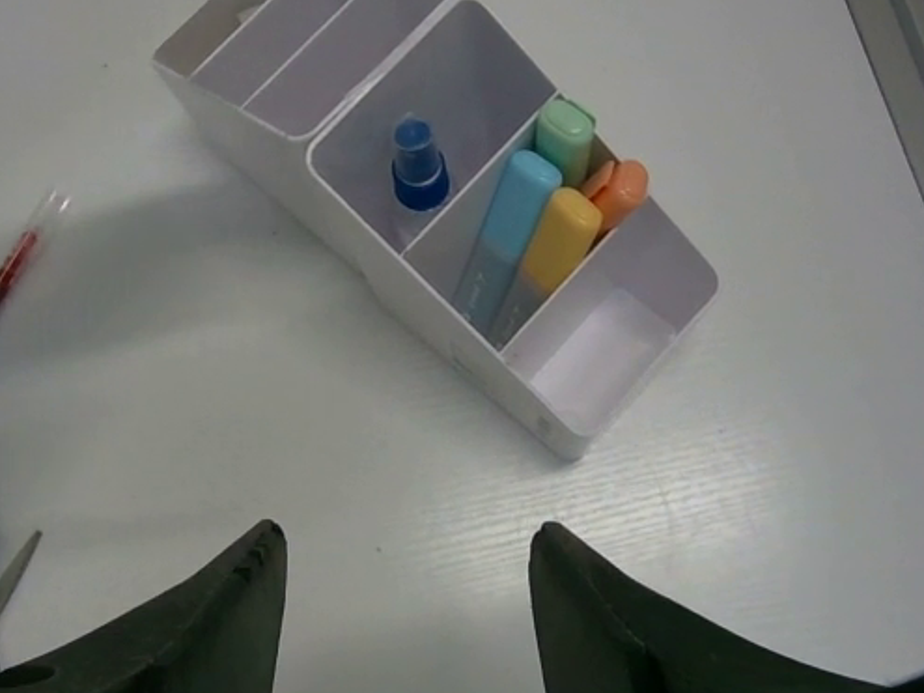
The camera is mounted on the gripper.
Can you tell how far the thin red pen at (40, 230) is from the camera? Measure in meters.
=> 0.434 meters.
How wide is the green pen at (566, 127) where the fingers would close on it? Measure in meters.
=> 0.021 meters.
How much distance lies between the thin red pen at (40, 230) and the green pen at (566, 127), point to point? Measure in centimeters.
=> 32.2 centimeters.
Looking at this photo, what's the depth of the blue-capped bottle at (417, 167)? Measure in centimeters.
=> 27.9 centimeters.
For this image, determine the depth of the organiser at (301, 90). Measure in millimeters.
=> 313 millimeters.
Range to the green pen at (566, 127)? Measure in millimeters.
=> 278 millimeters.
